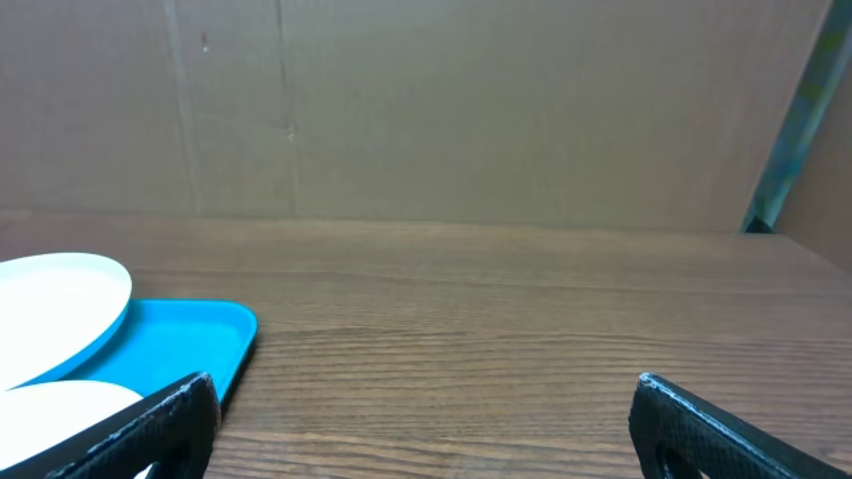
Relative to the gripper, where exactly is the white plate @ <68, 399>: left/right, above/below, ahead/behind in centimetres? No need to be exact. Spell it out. twenty-four centimetres to the left, fifteen centimetres down, fifteen centimetres forward
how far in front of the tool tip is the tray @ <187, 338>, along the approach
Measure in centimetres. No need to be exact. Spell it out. twenty-four centimetres
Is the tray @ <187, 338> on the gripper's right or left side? left
